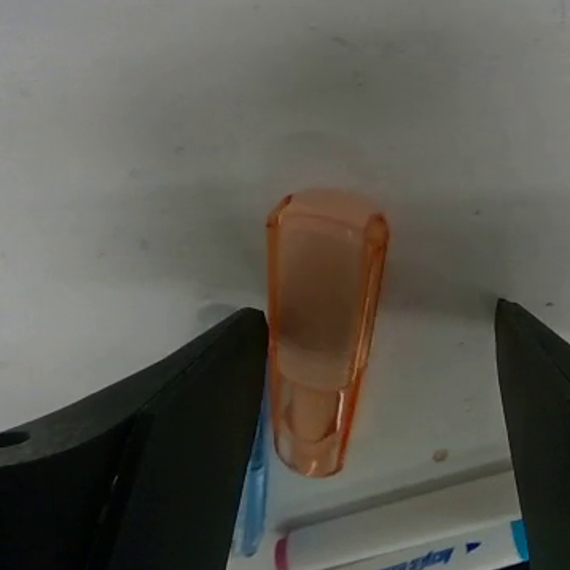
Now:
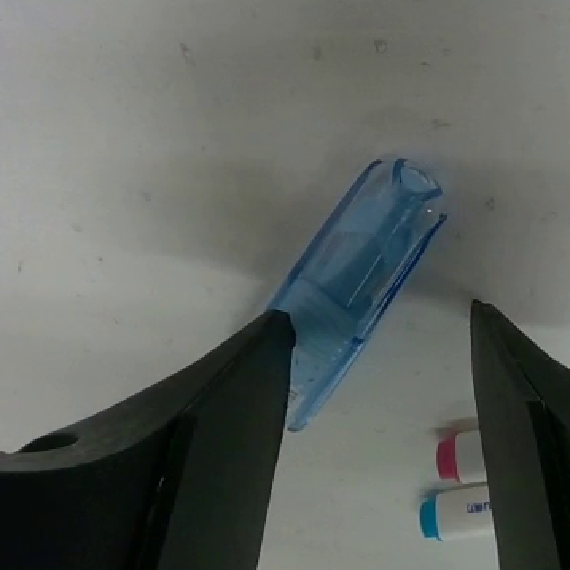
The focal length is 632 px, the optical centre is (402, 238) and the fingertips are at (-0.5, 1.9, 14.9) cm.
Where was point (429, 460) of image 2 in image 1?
[271, 556]
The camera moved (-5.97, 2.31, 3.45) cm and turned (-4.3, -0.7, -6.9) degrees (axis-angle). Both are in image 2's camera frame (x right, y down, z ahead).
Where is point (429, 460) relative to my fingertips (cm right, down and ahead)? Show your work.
Same point in image 1: (271, 556)
Lens distortion: small
Corrected for the turn = (271, 556) rotated by (4.3, 0.7, 6.9) degrees = (250, 481)
Parallax in x = 250 - 429 = -179 px
Pixels from centre = 250 - 402 = -152 px
Depth = (focal length · move right - pixels from centre · move ahead) / parallax = (632 · (-5.97) - (-152) · 3.45) / (-179) = (-3773.04 - (-524.4)) / (-179) = -3248.64 / (-179) = 18.1 cm
Right of the camera = (x - centre x) · depth / focal length = (429 - 402) · 18.1 / 632 = 0.8 cm
Down from the camera = (y - centre y) · depth / focal length = (460 - 238) · 18.1 / 632 = 6.4 cm
Offset = (right, down, depth) - fingertips = (0.8, 6.4, 18.1) - (-0.5, 1.9, 14.9) = (1.3, 4.5, 3.2) cm
Between the fingers? no
